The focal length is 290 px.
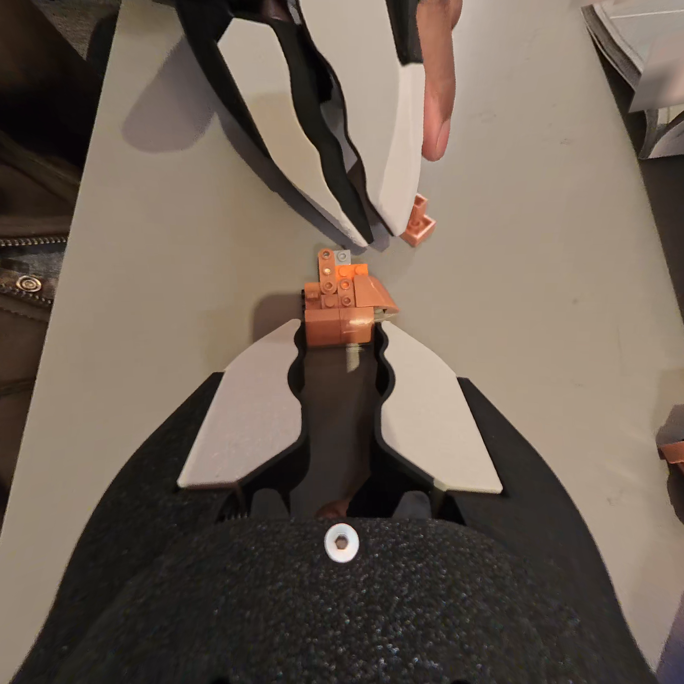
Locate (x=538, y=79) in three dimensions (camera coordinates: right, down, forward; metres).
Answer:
(0.123, -0.164, 0.179)

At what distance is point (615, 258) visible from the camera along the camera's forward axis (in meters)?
0.159

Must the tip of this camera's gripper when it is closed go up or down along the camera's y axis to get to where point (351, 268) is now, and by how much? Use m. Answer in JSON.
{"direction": "up", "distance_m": 0.029}

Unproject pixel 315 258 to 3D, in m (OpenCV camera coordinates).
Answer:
(-0.014, -0.045, 0.155)

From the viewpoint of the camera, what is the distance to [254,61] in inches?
4.19

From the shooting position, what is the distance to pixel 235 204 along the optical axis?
0.159 metres

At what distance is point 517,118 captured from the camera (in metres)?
0.174

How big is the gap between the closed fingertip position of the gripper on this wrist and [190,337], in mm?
77

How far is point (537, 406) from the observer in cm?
14.4

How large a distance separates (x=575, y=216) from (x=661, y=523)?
0.160 meters

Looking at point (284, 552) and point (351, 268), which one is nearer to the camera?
point (284, 552)

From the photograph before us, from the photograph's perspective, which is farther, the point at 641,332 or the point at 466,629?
the point at 641,332

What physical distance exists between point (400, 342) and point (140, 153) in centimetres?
18.2

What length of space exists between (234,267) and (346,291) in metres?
0.063

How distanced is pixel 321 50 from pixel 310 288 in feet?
0.276

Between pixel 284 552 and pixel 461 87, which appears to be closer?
pixel 284 552

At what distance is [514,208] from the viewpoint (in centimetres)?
16.3

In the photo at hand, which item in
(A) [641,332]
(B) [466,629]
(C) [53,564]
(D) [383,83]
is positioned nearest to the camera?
(B) [466,629]

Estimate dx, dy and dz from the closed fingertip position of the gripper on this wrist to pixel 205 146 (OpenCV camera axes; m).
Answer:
(-0.078, -0.104, 0.021)

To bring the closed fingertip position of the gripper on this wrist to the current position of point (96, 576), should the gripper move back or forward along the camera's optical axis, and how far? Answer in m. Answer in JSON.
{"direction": "back", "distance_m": 0.096}

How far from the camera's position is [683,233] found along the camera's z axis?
16.2cm

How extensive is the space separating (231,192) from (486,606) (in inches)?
7.48

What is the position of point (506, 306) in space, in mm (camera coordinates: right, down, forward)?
(88, -19, 153)

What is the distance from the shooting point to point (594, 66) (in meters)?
0.181

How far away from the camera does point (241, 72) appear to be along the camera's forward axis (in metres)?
0.111

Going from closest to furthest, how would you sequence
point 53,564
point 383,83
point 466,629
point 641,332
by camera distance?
point 466,629, point 383,83, point 53,564, point 641,332

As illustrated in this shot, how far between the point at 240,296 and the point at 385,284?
77 mm
